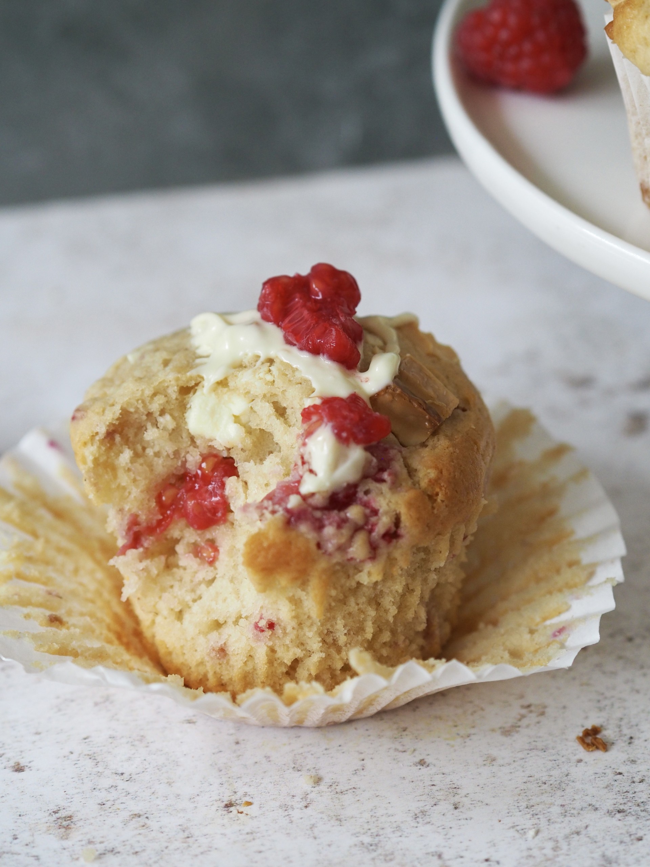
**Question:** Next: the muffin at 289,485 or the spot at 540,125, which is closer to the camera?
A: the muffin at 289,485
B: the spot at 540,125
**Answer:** A

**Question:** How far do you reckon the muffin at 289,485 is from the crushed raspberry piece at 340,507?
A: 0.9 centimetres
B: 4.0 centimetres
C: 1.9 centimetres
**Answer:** A

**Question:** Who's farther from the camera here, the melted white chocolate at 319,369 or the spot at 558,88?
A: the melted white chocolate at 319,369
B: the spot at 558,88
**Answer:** B

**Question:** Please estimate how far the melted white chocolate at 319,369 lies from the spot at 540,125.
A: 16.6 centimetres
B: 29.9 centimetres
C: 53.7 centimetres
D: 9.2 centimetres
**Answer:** D

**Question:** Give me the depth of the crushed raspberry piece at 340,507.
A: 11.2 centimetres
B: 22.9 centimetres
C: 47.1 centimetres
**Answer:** B

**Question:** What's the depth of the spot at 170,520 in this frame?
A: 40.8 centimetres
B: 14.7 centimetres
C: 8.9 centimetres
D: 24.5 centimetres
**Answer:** D

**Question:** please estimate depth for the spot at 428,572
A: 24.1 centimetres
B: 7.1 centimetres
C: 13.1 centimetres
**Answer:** A

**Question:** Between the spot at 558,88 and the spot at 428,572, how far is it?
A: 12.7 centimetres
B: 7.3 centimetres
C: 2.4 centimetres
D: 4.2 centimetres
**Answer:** A

